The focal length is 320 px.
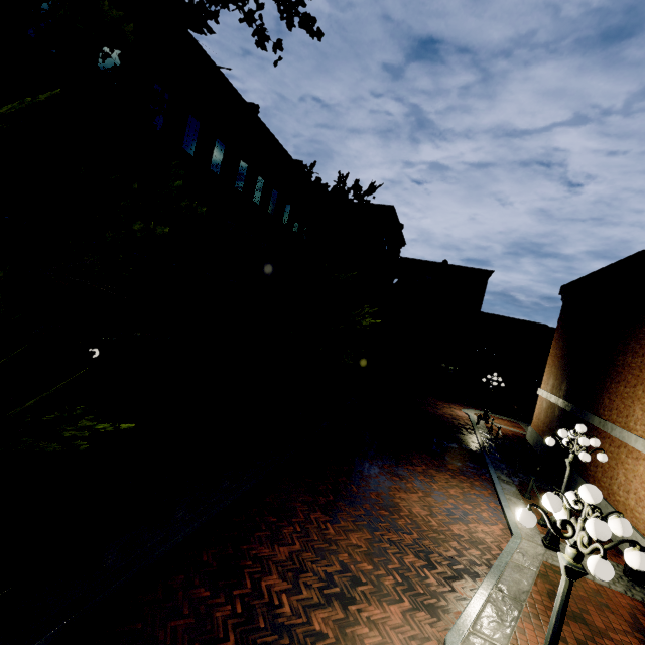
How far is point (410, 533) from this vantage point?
877cm

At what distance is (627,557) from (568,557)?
65 cm

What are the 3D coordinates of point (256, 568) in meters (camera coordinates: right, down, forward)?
(-1.33, 4.95, 6.48)

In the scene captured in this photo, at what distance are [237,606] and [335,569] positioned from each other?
7.26ft

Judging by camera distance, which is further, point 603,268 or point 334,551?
point 603,268

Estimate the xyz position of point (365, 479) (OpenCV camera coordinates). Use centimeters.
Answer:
(149, 546, 1123)

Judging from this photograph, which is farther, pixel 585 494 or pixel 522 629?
pixel 522 629

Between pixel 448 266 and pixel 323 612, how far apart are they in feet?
137

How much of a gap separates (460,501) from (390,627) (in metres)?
6.41

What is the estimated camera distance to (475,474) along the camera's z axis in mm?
13914

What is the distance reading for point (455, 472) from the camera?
537 inches

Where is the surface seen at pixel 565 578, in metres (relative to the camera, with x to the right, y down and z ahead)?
(3.32, 3.50, 4.39)

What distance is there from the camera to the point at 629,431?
11359 mm

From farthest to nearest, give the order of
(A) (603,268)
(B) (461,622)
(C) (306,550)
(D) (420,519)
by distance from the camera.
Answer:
(A) (603,268) → (D) (420,519) → (C) (306,550) → (B) (461,622)

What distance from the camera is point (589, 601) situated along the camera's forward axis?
299 inches

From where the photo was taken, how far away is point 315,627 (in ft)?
18.3

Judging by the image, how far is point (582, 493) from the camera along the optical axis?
4379mm

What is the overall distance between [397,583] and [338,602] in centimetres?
157

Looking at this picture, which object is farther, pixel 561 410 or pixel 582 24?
pixel 582 24

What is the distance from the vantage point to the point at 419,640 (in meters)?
5.77

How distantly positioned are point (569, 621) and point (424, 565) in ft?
9.80

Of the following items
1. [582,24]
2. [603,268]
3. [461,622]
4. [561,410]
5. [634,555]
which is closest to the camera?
[634,555]

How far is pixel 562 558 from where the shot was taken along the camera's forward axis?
444 cm
